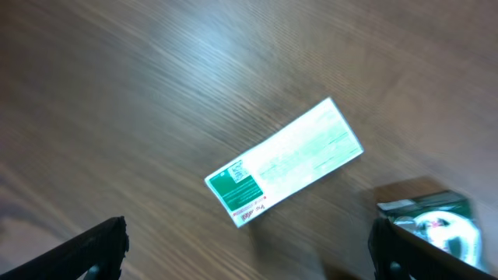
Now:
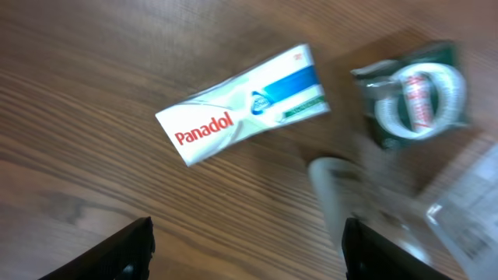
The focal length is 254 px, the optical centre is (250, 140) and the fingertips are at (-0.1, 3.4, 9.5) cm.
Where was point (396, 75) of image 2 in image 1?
[419, 217]
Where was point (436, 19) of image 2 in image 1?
[448, 173]
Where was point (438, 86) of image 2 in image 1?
[458, 235]
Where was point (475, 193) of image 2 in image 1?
out of view
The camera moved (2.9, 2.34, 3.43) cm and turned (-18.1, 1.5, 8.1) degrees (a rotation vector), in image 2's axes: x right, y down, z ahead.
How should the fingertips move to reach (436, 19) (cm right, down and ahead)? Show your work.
Same point in image 1: (448, 173)
Lens distortion: small
Without the rotation = (448, 173) rotated by (18.1, -1.5, -8.1) degrees = (440, 64)
Shift in y = 64 - 19 = 45 px
Pixels from centre = 64 - 140 = -76 px
Depth = (focal length · move down - pixels from centre · move ahead) / shift = (254 · 2.34 - (-76) · 3.43) / 45 = (594.36 - (-260.68)) / 45 = 855.04 / 45 = 19.0 cm
Right of the camera ≈ 14.1 cm
Down from the camera ≈ -9.2 cm
Offset = (right, down, depth) - fingertips = (14.1, -9.2, 19.0) - (-0.1, 3.4, 9.5) = (14.2, -12.6, 9.5) cm
Between the fingers? no
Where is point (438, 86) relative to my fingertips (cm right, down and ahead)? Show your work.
Same point in image 1: (458, 235)
Lens distortion: small
Without the rotation = (458, 235) rotated by (18.1, -1.5, -8.1) degrees = (443, 123)
Shift in y = 123 - 86 = 37 px
Pixels from centre = 123 - 140 = -17 px
Depth = (focal length · move down - pixels from centre · move ahead) / shift = (254 · 2.34 - (-17) · 3.43) / 37 = (594.36 - (-58.31)) / 37 = 652.67 / 37 = 17.6 cm
Right of the camera ≈ 13.2 cm
Down from the camera ≈ -3.8 cm
Offset = (right, down, depth) - fingertips = (13.2, -3.8, 17.6) - (-0.1, 3.4, 9.5) = (13.3, -7.2, 8.1) cm
Between the fingers? no
